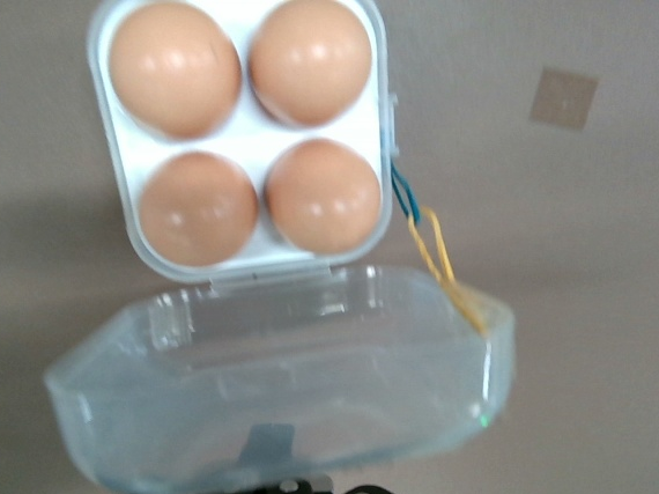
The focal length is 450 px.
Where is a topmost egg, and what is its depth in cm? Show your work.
Pixel: (311, 46)
Opposite edges: (249, 63), (371, 63)
Apparent size = 371 - 249 = 122 px
Physical size ~ 4.0 cm
Distance = focal length * physical size / apparent size = 450 * 4.0 / 122 = 14.8 cm
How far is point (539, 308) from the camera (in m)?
0.245
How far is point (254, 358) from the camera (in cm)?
22.0
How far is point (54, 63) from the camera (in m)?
0.176
